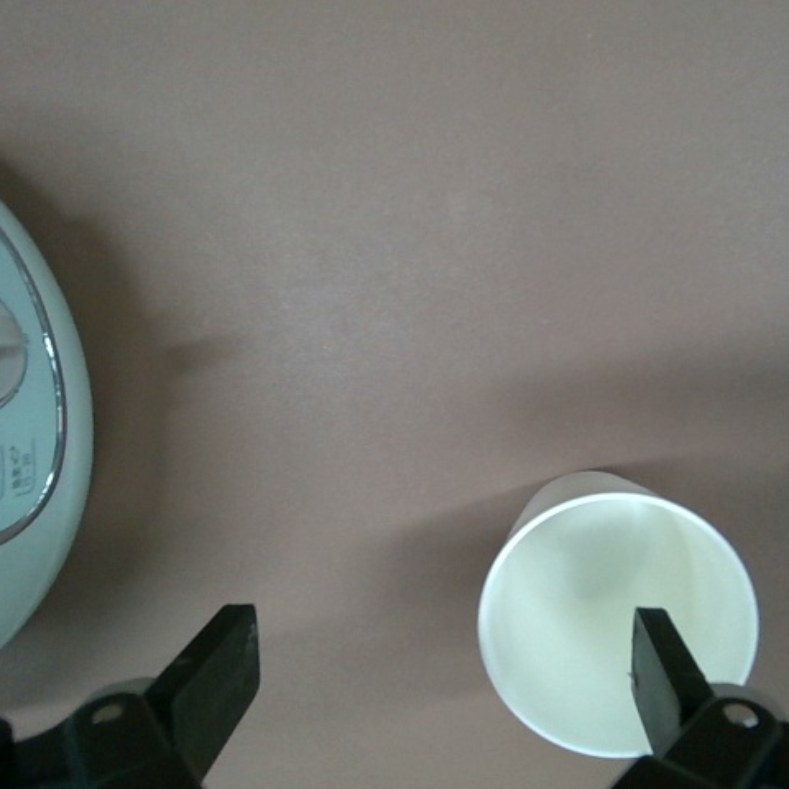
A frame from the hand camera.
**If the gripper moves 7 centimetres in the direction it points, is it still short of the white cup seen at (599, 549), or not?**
yes

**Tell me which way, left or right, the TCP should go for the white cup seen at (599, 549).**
right

